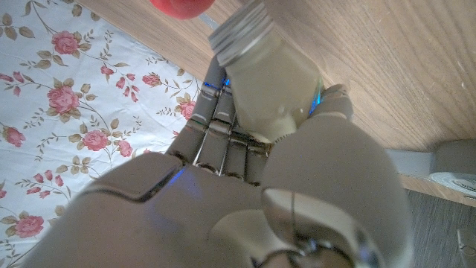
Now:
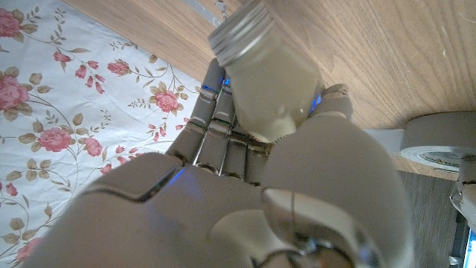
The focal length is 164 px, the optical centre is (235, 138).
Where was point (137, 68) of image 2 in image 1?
[166, 80]
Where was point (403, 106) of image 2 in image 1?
[424, 130]
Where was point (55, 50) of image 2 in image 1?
[102, 65]
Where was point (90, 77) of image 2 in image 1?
[127, 87]
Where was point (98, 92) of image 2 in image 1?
[133, 101]
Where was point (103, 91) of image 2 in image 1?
[136, 99]
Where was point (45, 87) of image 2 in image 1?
[92, 95]
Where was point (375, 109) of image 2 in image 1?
[395, 131]
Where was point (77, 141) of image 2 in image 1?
[113, 142]
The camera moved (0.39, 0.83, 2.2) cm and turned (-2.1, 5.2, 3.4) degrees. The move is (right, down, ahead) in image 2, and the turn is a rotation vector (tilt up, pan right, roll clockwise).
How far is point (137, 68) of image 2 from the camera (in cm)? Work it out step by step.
Same point in image 1: (166, 80)
Lens distortion: small, but non-square pixels can throw off triangulation
Estimated depth ≈ 40.2 cm
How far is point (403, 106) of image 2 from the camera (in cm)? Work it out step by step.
Same point in image 1: (424, 130)
Lens distortion: small
With the camera's turn undone = (424, 130) rotated by (2.1, -5.2, -3.4) degrees = (392, 115)
Disparity in x = 392 - 403 = -11 px
Pixels from centre = 392 - 235 = 157 px
Depth = (focal length × move right - pixels from centre × move ahead) / disparity = (164 × 0.39 - 157 × 2.2) / (-11) = (63.96 - 345.4) / (-11) = -281.44 / (-11) = 25.6 cm
